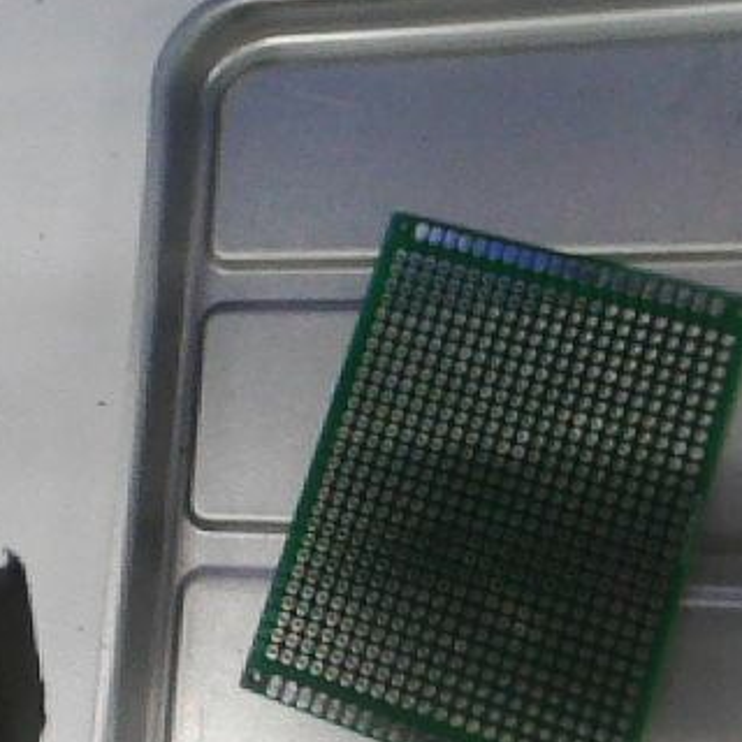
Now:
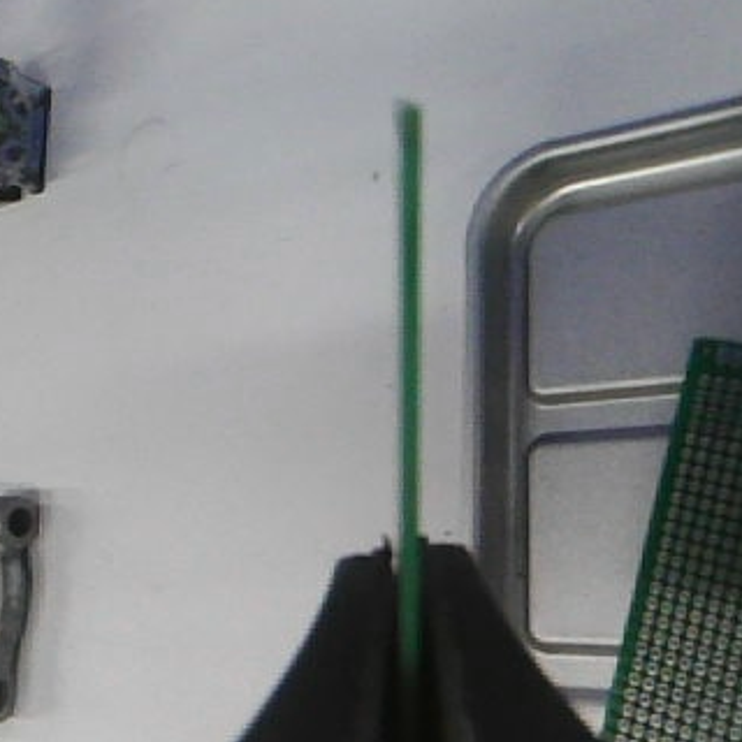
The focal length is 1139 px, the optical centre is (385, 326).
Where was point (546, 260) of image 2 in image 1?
[240, 115]
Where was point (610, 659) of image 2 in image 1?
[279, 536]
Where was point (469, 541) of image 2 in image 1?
[131, 410]
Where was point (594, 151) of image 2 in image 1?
[307, 3]
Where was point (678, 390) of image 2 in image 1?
[372, 265]
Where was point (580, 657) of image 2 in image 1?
[245, 534]
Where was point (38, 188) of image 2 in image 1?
out of view
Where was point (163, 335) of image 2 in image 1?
out of view
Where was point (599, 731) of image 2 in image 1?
[261, 609]
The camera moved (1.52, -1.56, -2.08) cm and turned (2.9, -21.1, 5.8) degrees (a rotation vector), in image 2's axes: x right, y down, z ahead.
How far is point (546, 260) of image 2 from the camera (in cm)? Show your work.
In image 1: (240, 115)
Lens distortion: small
Without the rotation = (240, 115) rotated by (-2.9, 21.1, -5.8) degrees = (646, 166)
Parallax in x = 646 − 546 = 100 px
Pixels from centre = 646 − 385 = 261 px
Depth = (focal length × move right − pixels from centre × move ahead) / parallax = (1139 × 1.52 − 261 × (-2.08)) / 100 = (1731.28 − (-542.88)) / 100 = 2274.16 / 100 = 22.7 cm
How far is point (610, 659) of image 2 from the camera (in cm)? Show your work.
In image 1: (279, 536)
Lens distortion: small
Without the rotation = (279, 536) rotated by (-2.9, 21.1, -5.8) degrees = (734, 594)
Parallax in x = 734 − 610 = 124 px
Pixels from centre = 734 − 385 = 349 px
Depth = (focal length × move right − pixels from centre × move ahead) / parallax = (1139 × 1.52 − 349 × (-2.08)) / 124 = (1731.28 − (-725.92)) / 124 = 2457.2 / 124 = 19.8 cm
